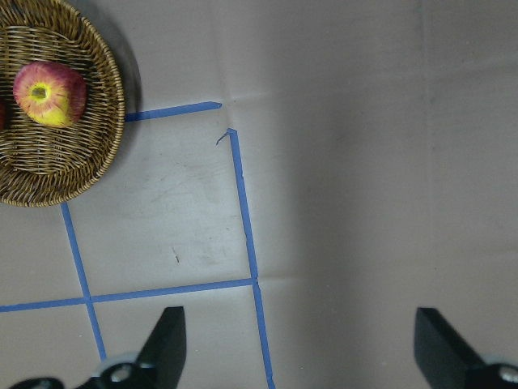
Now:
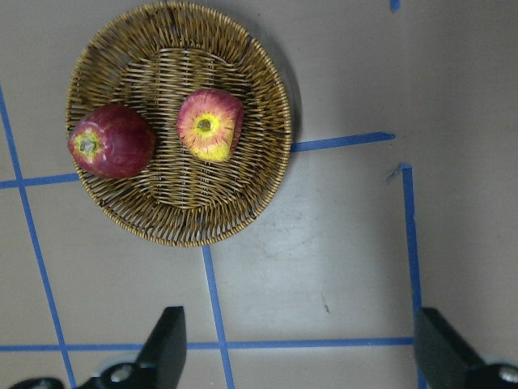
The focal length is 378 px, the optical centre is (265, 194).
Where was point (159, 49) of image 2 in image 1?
[5, 26]
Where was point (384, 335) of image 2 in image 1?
[227, 278]
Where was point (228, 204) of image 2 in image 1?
[80, 168]
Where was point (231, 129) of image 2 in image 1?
[62, 96]
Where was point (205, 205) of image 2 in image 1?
[60, 170]
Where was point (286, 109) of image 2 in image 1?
[117, 79]
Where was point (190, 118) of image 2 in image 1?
[24, 86]
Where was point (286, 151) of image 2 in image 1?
[120, 116]
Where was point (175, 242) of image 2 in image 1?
[27, 203]
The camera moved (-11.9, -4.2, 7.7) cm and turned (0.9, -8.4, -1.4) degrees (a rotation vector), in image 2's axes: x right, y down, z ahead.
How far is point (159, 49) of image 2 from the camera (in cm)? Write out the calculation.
Match in image 1: (5, 26)
Lens distortion: small
Without the rotation = (5, 26) rotated by (-0.9, 8.4, 1.4) degrees = (85, 41)
Disparity in x = 85 - 159 = -74 px
Pixels from centre = 85 - 265 = -180 px
Depth = (focal length · move right - pixels from centre · move ahead) / disparity = (378 · (-11.9) - (-180) · 7.7) / (-74) = (-4498.2 - (-1386)) / (-74) = -3112.2 / (-74) = 42.1 cm
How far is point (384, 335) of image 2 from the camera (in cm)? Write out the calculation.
Match in image 1: (227, 278)
Lens distortion: small
Without the rotation = (227, 278) rotated by (-0.9, 8.4, 1.4) degrees = (280, 284)
Disparity in x = 280 - 384 = -104 px
Pixels from centre = 280 - 265 = 15 px
Depth = (focal length · move right - pixels from centre · move ahead) / disparity = (378 · (-11.9) - 15 · 7.7) / (-104) = (-4498.2 - 115.5) / (-104) = -4613.7 / (-104) = 44.4 cm
